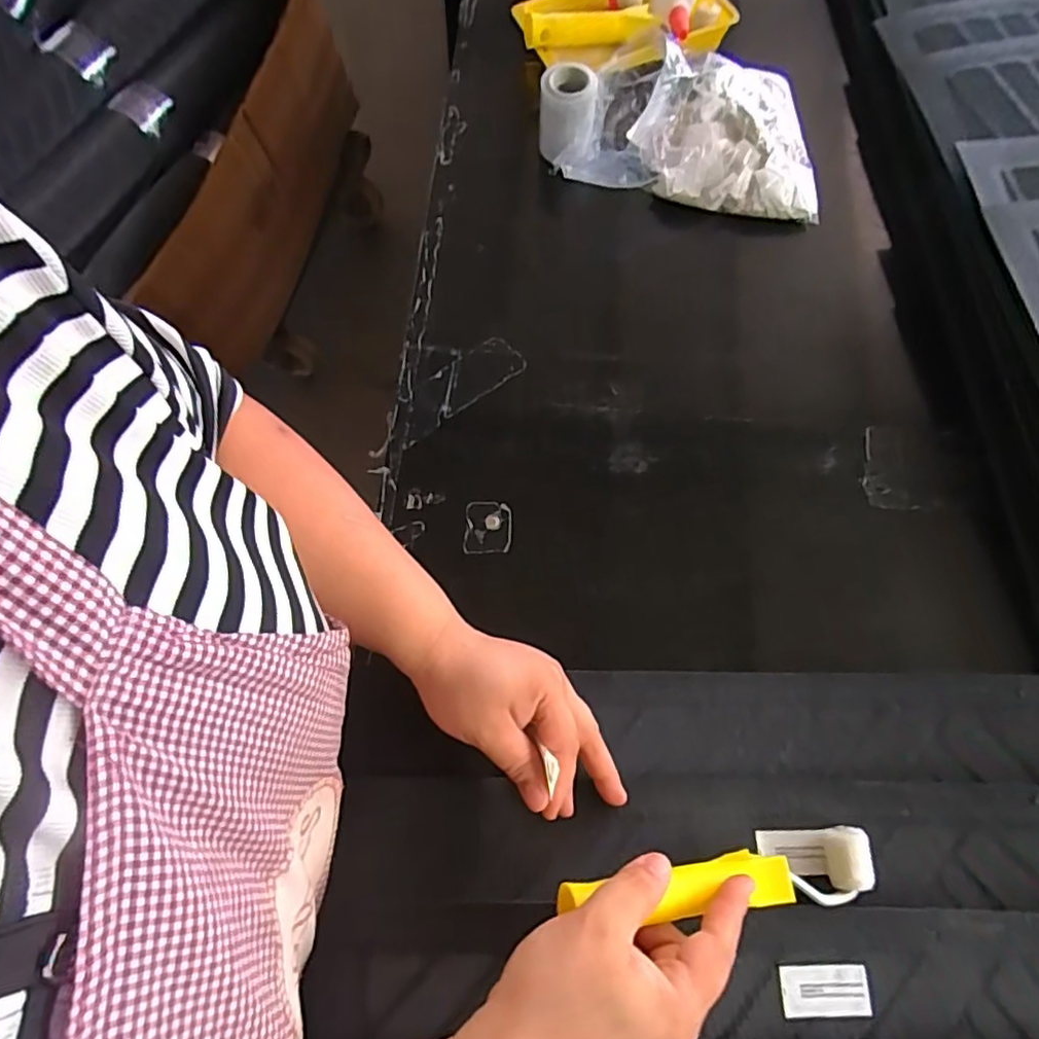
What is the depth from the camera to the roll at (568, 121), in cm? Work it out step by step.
Edges: (564, 62), (559, 165)
Physical size across the view ≈ 9.4 cm
Apparent size = √((564 − 559)² + (165 − 62)²) = 103 px
Focal length ≈ 600 px
Distance from the camera = focal length × physical size ÷ apparent size = 600 × 9.4 ÷ 103 = 54.8 cm
